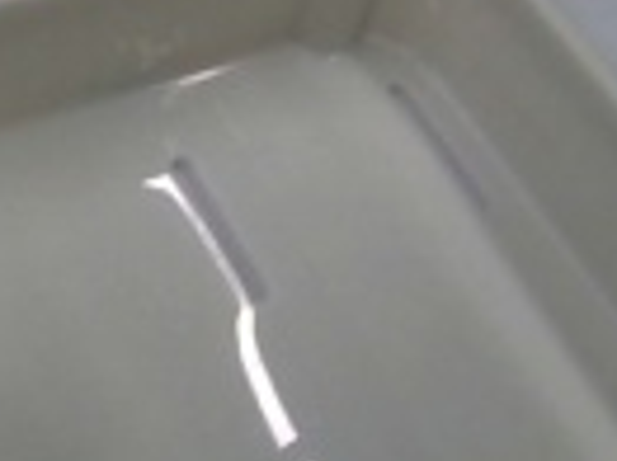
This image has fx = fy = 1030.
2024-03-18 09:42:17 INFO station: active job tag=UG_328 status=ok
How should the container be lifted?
Keep it level, holding opposite sides.
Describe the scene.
The view looks down into a grey-green container with raised sides, with its floor filling most of the frame. Narrow dark grey bar shapes and bright white streaks stand out against the smooth surface.
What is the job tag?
UG_328
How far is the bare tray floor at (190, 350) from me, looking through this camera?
19.1 cm
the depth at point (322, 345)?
20.0 cm
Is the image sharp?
No, it is blurry and low in detail.
